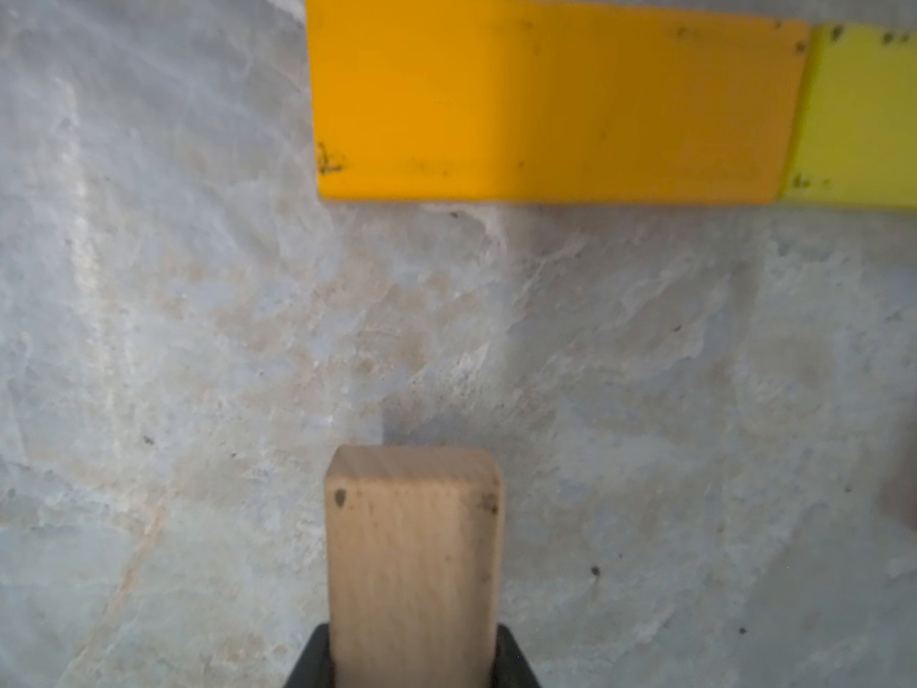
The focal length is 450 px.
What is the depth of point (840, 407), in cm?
12.7
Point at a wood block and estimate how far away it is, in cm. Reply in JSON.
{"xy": [415, 502], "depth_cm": 7.4}
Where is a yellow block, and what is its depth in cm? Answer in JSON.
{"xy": [478, 96], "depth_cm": 7.7}
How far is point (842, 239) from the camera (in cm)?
11.2
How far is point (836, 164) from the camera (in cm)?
9.2
